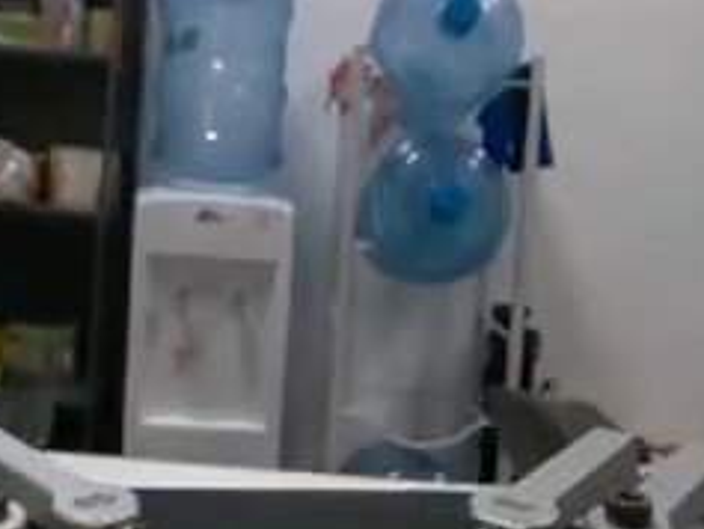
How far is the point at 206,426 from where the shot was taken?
1.854m

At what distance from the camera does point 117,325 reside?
2018 millimetres

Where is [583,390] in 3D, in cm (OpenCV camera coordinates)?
(51.2, 27.8, 231.7)

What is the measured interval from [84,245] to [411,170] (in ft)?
2.464

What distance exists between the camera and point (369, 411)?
2.259 m

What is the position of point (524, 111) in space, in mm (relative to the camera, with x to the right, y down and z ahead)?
(313, -286, 1836)

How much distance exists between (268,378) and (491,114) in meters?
0.656

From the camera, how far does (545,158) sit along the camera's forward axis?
1885 mm

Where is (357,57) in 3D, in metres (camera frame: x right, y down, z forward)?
(0.008, -0.389, 1.822)

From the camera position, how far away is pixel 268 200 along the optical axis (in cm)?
184.4

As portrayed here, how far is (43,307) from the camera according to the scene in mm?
2082

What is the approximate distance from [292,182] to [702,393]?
3.417 feet

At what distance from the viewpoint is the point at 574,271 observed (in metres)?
2.270

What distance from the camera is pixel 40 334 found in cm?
203.6

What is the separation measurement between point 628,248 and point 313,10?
2.888ft

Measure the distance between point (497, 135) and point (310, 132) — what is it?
18.11 inches

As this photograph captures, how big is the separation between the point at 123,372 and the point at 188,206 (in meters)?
0.395

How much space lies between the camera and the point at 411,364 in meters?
2.258
